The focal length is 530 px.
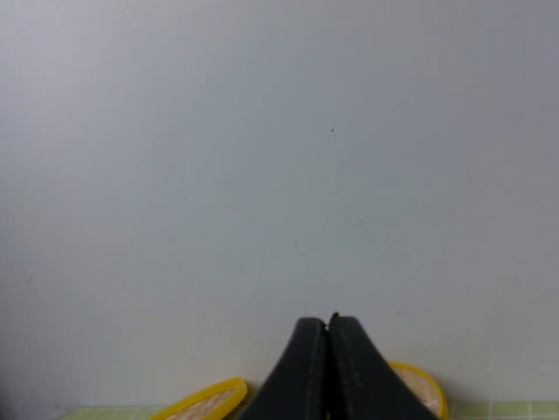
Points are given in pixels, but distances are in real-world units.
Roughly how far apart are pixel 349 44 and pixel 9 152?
590 mm

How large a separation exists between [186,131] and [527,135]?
0.438 meters

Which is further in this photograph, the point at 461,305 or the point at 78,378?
the point at 78,378

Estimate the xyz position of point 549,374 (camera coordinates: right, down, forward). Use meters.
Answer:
(0.335, 0.203, 0.637)

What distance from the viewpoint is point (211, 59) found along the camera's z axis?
691 millimetres

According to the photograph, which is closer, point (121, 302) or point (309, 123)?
point (309, 123)

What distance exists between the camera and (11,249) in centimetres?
97.3

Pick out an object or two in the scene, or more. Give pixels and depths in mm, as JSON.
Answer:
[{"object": "wall", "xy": [298, 175], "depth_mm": 698}]

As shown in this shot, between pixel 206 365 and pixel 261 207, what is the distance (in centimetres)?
32.0

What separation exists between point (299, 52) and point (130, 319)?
544 millimetres

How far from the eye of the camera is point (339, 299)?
2.412ft

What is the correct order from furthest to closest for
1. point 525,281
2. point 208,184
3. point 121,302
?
point 121,302 > point 208,184 > point 525,281

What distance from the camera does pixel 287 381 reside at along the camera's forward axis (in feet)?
0.286

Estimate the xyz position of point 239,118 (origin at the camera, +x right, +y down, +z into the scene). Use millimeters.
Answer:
(-52, -121, 705)

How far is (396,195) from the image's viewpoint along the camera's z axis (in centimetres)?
65.0

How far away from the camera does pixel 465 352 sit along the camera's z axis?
67.7 centimetres

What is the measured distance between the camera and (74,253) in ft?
2.997

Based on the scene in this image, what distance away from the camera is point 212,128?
72.7 cm
